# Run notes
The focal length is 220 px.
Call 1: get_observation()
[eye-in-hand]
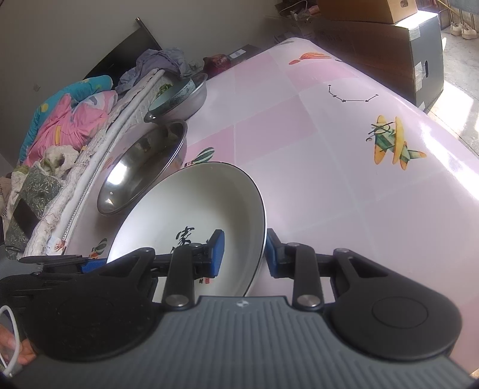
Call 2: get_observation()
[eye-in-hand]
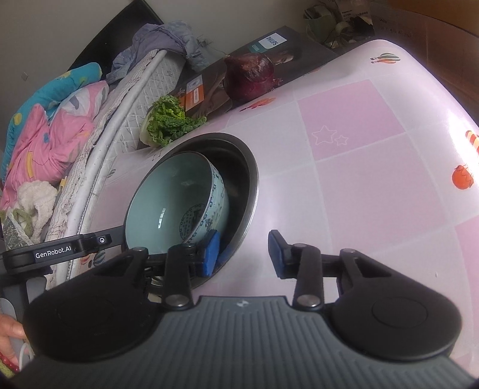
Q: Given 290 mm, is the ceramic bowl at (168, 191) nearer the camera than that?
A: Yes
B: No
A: A
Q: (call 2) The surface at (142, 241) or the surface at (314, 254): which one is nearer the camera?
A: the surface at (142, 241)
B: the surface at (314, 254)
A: B
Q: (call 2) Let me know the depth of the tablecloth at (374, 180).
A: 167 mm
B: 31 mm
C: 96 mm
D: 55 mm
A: A
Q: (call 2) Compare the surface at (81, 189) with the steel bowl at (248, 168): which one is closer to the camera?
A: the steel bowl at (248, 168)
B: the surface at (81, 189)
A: A
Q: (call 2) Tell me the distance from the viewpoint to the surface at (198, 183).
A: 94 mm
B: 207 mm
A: B
